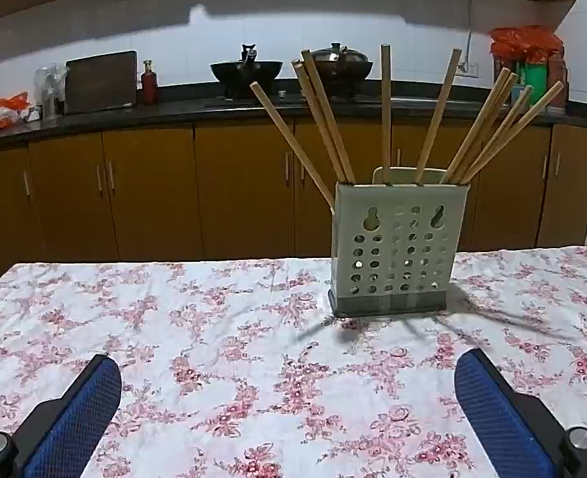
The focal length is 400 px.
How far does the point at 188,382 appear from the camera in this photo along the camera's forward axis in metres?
0.322

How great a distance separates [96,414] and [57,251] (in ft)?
5.992

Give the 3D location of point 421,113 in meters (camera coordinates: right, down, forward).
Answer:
(0.506, -0.495, 1.490)

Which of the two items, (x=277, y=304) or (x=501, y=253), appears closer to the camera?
(x=277, y=304)

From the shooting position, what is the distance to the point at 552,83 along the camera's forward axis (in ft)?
5.727

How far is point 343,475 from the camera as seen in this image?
0.235 metres

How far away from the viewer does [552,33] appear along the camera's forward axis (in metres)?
1.740

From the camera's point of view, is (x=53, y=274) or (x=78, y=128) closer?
(x=53, y=274)

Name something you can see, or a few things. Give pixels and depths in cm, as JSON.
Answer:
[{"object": "pale green perforated utensil holder", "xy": [398, 247], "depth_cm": 39.2}, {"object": "floral tablecloth", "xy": [225, 404], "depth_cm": 30.0}]

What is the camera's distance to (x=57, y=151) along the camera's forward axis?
144.3 cm

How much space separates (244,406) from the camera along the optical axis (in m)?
0.298

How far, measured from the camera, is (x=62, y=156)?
1.452 m

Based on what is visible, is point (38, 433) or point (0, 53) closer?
point (38, 433)

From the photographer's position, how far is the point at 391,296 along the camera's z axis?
0.416 meters

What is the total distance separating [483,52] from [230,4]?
1.406 meters

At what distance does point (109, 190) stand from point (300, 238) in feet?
2.680

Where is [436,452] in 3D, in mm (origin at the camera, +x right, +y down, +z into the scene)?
(103, 153, 247)

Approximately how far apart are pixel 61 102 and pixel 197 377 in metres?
2.099
